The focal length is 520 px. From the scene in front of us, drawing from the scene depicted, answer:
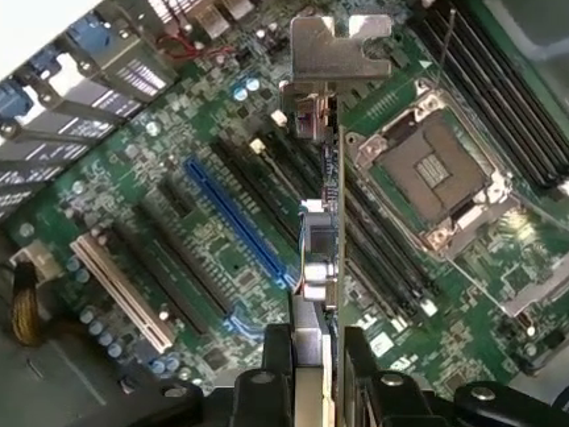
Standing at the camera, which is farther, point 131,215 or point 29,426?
point 131,215

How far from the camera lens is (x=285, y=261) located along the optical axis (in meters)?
0.328

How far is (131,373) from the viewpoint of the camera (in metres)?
0.320

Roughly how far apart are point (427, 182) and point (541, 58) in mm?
103

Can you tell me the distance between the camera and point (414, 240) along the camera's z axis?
0.329 m

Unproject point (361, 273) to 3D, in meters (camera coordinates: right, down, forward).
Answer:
(0.048, 0.037, 0.326)

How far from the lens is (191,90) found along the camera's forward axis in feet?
1.030

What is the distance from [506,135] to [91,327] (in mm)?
284

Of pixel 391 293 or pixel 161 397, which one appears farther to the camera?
pixel 391 293

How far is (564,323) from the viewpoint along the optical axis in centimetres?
34.2

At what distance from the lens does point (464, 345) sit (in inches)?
13.39

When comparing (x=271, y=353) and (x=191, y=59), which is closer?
(x=271, y=353)

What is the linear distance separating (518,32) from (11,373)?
0.342 meters

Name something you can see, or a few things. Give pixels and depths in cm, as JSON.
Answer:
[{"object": "CPU socket", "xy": [436, 169], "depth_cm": 32.6}, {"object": "gpu", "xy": [323, 241], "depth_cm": 14.8}]

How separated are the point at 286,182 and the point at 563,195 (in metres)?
0.171

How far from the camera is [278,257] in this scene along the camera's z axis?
1.073ft

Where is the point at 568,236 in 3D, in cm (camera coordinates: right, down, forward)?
(18.3, 1.5, 33.6)

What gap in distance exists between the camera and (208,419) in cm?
10.3
